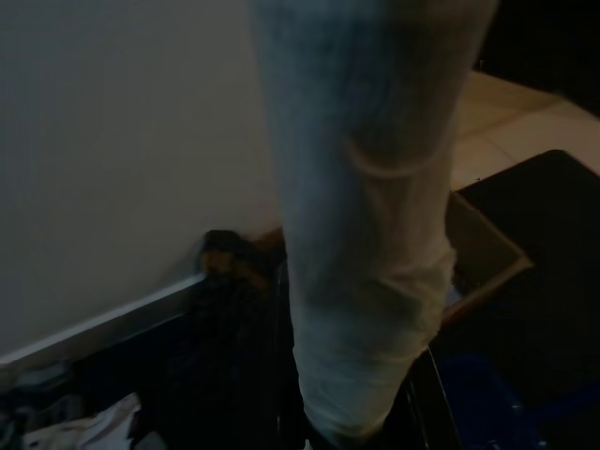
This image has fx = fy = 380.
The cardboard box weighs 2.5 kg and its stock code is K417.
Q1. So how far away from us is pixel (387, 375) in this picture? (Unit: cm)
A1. 6.1cm

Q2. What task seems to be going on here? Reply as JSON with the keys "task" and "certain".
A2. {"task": "unclear, perhaps handling or moving a pale cloth item near a cluttered floor", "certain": false}

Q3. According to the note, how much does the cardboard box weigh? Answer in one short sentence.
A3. The cardboard box weighs 2.5 kg.

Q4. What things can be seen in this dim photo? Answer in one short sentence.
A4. A pale, wrinkled fabric-like column, a plain wall with a baseboard, a cardboard box, something blue, and some dark clutter on the floor are in view.

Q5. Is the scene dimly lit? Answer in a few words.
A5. Yes, it is quite dark.

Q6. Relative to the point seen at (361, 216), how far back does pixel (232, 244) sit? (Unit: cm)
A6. 53.8cm

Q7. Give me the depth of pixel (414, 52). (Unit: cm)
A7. 4.1cm

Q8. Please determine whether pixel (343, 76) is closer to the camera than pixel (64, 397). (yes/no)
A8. yes

